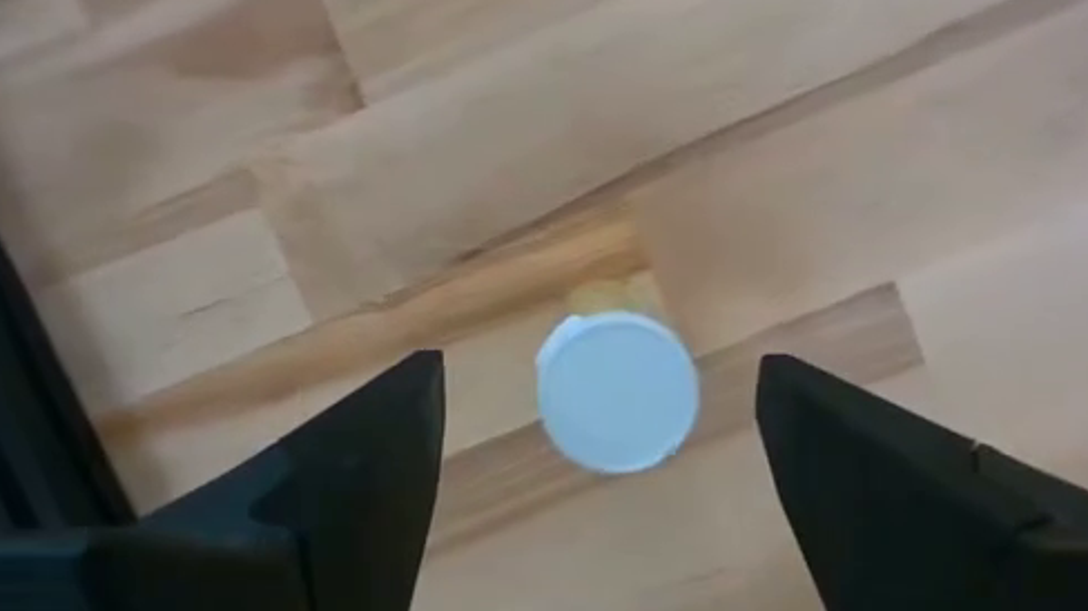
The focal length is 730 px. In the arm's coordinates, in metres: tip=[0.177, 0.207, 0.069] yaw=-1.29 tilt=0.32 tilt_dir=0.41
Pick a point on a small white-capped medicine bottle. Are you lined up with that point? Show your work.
Small white-capped medicine bottle: pixel (616, 391)
Going straight down, the gripper lands at: (604, 373)
Offset right in the image ≈ 0.002 m
Offset up in the image ≈ -0.004 m
Image right, in the arm's axes = (cos(yaw), sin(yaw)) = (cos(-1.29), sin(-1.29)) = (0.277, -0.961)
Image up, in the arm's axes = (-sin(yaw), cos(yaw)) = (0.961, 0.277)
Move = offset right × image right + offset up × image up = 0.002 × (0.277, -0.961) + (-0.004) × (0.961, 0.277) = (-0.003, -0.003) m
Goal = tip + move = (0.177, 0.207) + (-0.003, -0.003) = (0.174, 0.204) m
Length of the move = √((-0.003)² + (-0.003)²) = 0.004 m
Lined up (within 0.02 m)? 0.004 < 0.02, so yes
